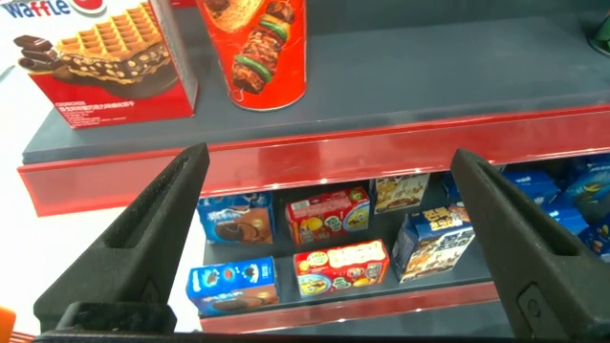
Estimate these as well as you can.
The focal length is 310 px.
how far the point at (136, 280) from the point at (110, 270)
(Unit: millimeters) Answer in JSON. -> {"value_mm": 6}
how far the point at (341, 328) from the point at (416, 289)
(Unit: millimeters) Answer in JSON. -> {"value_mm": 139}
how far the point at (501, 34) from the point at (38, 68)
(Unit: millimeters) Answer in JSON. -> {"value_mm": 375}
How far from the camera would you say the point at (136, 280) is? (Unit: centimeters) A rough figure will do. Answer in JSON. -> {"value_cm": 7}
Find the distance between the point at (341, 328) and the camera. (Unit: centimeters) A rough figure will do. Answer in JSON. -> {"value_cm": 51}
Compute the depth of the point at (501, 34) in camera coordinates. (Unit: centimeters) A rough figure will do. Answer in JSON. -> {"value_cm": 30}
